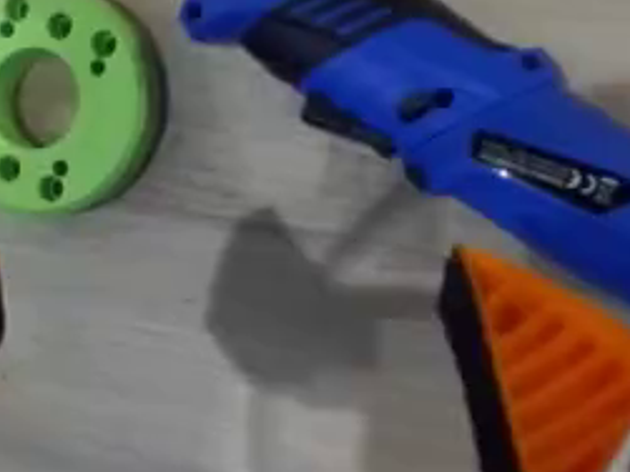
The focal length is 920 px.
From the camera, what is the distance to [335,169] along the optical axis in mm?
338

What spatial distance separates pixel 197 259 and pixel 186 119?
54 mm

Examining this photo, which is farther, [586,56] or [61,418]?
[61,418]

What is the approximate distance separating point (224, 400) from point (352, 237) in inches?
3.15

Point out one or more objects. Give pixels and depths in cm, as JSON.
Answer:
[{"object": "green disc", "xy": [46, 96], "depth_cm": 35.4}, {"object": "screwdriver", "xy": [490, 136], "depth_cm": 28.3}]

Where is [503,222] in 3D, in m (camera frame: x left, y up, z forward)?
(-0.057, 0.004, 0.291)

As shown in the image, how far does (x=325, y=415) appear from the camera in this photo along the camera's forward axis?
1.131 feet

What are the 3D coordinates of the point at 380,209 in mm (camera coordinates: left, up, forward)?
(-23, 10, 337)

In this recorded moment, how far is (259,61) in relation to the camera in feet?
1.02

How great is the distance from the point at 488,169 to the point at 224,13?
99 millimetres

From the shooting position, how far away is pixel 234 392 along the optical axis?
0.35 meters

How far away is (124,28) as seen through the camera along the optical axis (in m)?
0.33

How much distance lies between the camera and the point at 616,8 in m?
0.32

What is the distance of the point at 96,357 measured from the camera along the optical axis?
1.178 ft

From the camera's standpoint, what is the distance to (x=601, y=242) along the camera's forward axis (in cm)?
28.3

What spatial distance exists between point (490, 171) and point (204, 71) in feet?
0.39

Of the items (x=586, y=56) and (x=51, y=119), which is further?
(x=51, y=119)
